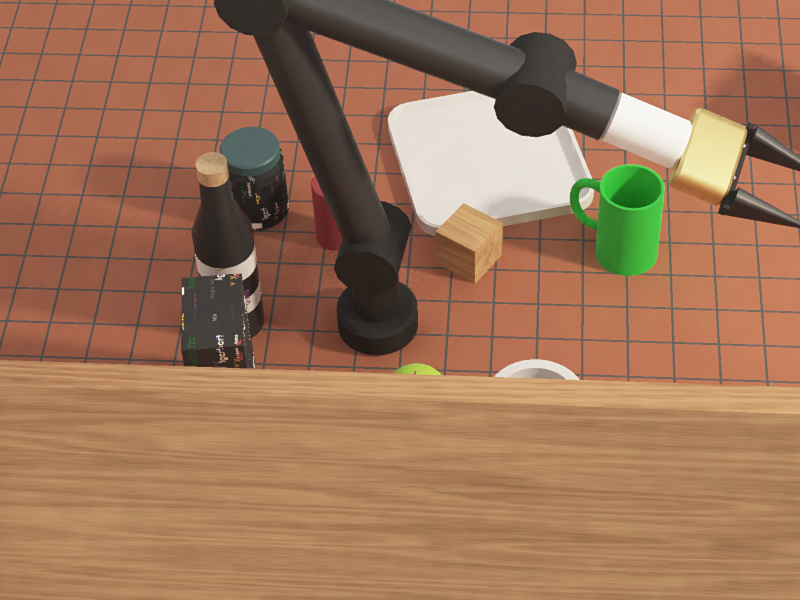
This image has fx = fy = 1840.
How far does the tray at <482, 163> sit from the cube at <469, 243>? Measure in meters.
approximately 0.17m

depth of the jar at <257, 175>
Measure in meters.
approximately 1.93m

Which one is closer to the lens, the point at <9, 470> or the tray at <482, 163>, in this image?
the point at <9, 470>

Distance of the point at <571, 508> from camera < 3m? Return a boolean.
true

More than 4.4m between the camera and the bottle at <225, 235>? Return a boolean.
false

